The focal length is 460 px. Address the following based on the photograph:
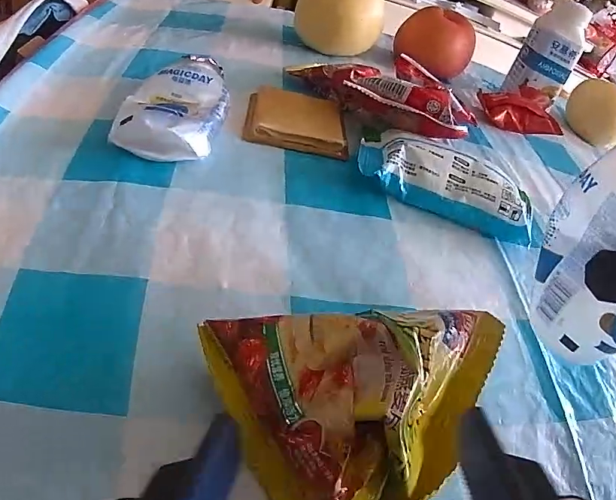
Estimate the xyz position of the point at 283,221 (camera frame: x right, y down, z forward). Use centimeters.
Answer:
(-1.1, -1.3, 21.2)

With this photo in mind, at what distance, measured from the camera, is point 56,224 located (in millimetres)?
178

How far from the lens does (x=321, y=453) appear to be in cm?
11.3

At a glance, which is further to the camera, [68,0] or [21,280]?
[68,0]

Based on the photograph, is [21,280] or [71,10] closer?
[21,280]

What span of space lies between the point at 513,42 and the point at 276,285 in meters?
1.578

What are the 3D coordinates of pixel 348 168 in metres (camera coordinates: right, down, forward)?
(0.022, -0.047, 0.258)

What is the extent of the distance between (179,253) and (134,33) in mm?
259

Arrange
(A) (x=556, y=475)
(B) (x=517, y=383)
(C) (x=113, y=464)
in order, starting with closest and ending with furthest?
(C) (x=113, y=464) < (A) (x=556, y=475) < (B) (x=517, y=383)

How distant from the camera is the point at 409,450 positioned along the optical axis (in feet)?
0.382

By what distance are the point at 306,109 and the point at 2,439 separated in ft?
0.786

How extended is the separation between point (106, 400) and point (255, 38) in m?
0.336

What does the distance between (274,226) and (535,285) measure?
115 mm

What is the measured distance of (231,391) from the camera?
0.424 feet

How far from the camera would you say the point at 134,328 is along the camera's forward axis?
0.503ft

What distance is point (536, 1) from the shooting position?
1303mm

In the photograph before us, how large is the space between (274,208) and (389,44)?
32.5 cm

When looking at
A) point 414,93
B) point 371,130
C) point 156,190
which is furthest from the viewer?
point 371,130

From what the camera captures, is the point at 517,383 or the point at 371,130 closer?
the point at 517,383

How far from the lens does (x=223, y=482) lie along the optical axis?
9.4cm

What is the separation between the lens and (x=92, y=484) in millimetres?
112

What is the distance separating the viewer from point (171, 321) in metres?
0.160

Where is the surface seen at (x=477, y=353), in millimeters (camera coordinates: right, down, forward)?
(55, 33, 140)
